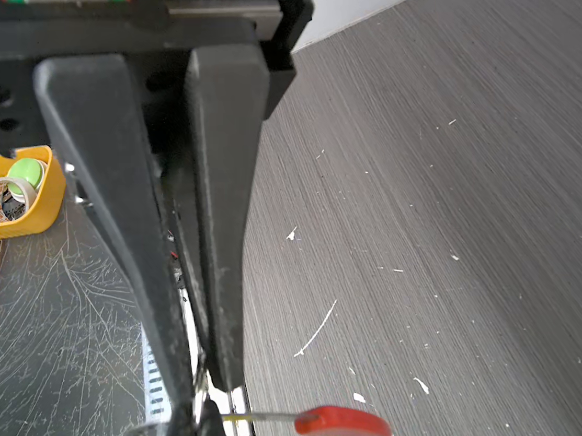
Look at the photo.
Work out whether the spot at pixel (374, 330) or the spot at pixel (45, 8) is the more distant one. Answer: Of the spot at pixel (374, 330) and the spot at pixel (45, 8), the more remote from the camera is the spot at pixel (374, 330).
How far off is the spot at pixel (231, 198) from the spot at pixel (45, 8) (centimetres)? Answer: As the crow flies, the spot at pixel (45, 8) to the spot at pixel (231, 198) is 6 cm.
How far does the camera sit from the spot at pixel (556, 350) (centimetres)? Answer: From the look of it, the spot at pixel (556, 350) is 40 cm from the camera.
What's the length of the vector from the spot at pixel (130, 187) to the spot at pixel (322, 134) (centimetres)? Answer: From the spot at pixel (130, 187) to the spot at pixel (322, 134) it is 50 cm.
